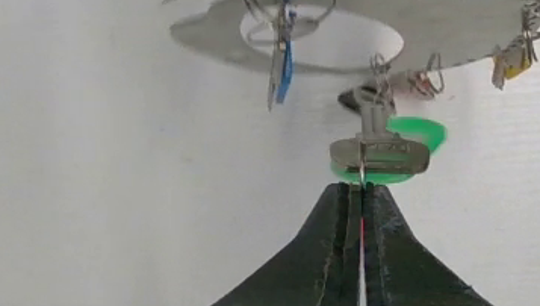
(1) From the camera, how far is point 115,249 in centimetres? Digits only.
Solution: 40.7
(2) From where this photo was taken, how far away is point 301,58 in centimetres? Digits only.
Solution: 39.1
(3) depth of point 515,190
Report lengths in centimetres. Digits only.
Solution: 38.2
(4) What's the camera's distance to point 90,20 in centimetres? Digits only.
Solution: 40.2
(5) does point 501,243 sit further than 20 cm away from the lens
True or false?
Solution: true
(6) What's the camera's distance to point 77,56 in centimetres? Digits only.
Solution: 40.4
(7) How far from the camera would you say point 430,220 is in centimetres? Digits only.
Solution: 38.8
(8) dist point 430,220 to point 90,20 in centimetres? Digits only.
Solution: 23.3
